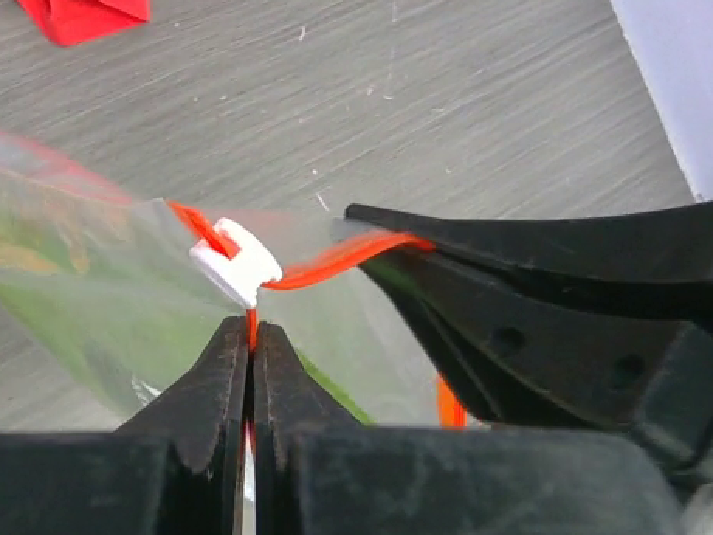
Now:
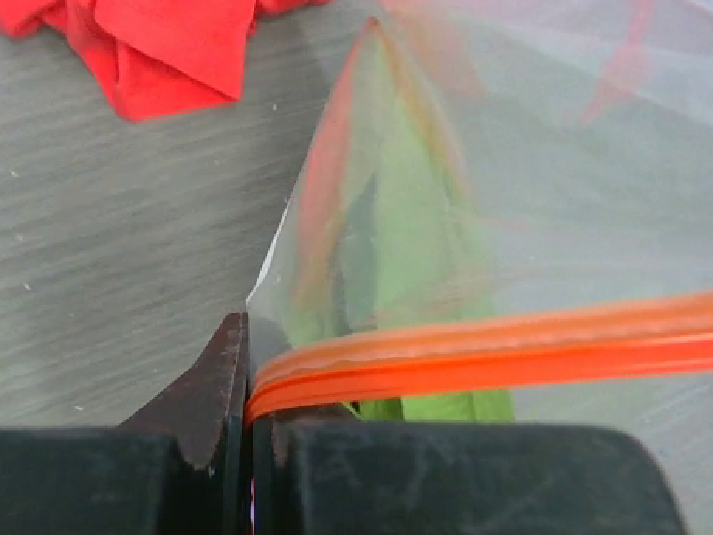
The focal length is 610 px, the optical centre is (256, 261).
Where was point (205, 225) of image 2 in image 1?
[135, 124]
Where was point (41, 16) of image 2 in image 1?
out of view
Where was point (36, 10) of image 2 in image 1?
out of view
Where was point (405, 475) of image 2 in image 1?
on the gripper
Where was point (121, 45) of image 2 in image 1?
out of view
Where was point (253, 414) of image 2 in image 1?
on the gripper
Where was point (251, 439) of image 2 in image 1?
on the gripper
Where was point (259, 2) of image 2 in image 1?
out of view
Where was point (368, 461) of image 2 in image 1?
on the gripper
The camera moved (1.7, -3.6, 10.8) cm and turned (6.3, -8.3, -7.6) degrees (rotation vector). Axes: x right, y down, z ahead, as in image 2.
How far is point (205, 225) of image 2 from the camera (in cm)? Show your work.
Same point in image 1: (135, 124)
Lens distortion: small
With the camera's turn undone = (135, 124) rotated by (-6.3, 8.3, 7.6) degrees = (240, 186)
Parallax in y = 186 - 225 = -39 px
Pixels from centre = 186 - 261 = -75 px
Depth = (focal length · move down - pixels from centre · move ahead) / parallax = (610 · (-3.6) - (-75) · 10.8) / (-39) = (-2196 - (-810)) / (-39) = -1386 / (-39) = 35.5 cm
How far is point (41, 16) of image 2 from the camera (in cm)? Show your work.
Same point in image 1: out of view, so can't triangulate
Depth by eye ≈ 32.5 cm
